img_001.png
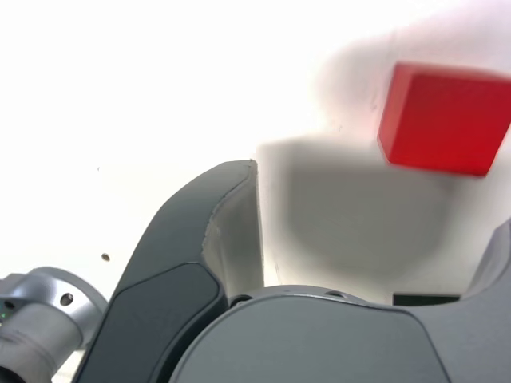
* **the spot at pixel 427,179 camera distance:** 17.5 centimetres.
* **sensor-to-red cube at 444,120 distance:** 12.7 centimetres.
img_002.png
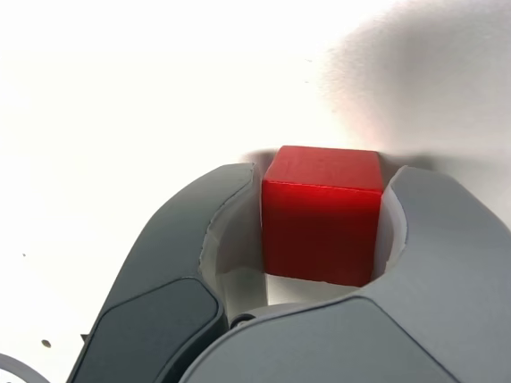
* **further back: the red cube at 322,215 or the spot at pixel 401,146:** The spot at pixel 401,146.
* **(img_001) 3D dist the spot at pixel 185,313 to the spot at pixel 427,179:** 16.1 centimetres.
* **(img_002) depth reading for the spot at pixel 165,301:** 7.1 centimetres.
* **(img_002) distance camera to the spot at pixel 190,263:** 7.9 centimetres.
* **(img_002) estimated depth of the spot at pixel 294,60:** 13.7 centimetres.
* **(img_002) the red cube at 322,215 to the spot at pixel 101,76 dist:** 12.0 centimetres.
